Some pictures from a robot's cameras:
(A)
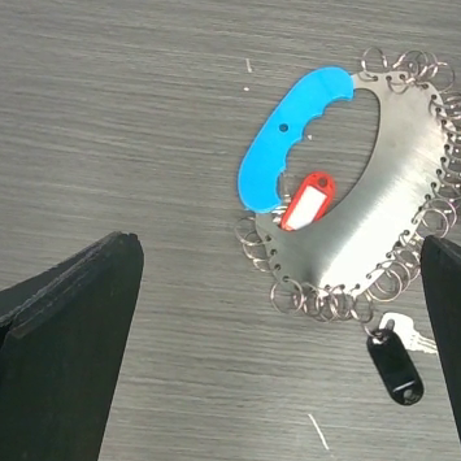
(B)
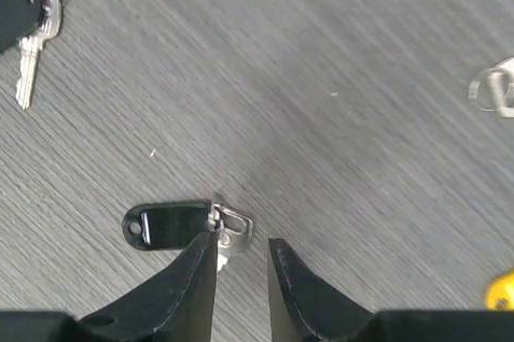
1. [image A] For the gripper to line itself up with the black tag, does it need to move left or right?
right
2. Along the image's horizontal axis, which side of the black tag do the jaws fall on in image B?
right
